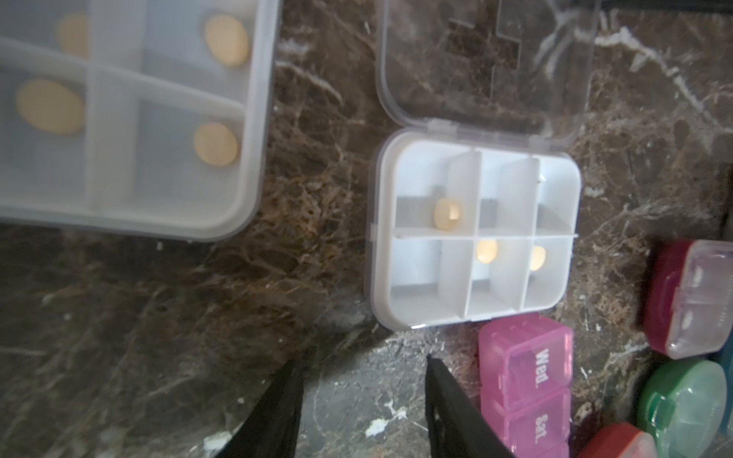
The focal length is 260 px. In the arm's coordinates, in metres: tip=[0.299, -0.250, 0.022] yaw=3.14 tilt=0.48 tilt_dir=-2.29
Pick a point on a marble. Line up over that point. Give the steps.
Marble: at (149, 331)
Going straight down, the gripper lands at: (354, 356)
Gap right in the picture ≈ -0.068 m
Gap up in the picture ≈ 0.022 m
Picture right, in the arm's axes = (cos(yaw), sin(yaw)) = (cos(3.14), sin(3.14)) = (-1.000, 0.002)
Picture up, in the arm's axes = (-sin(yaw), cos(yaw)) = (-0.002, -1.000)
Move = gap right × picture right + gap up × picture up = -0.068 × (-1.000, 0.002) + 0.022 × (-0.002, -1.000) = (0.068, -0.022) m
New position = tip + move = (0.299, -0.250) + (0.068, -0.022) = (0.367, -0.272) m
Length of the move = √(0.068² + (-0.022)²) = 0.071 m
Already lined up (within 0.02 m)? 0.071 ≥ 0.02, so no
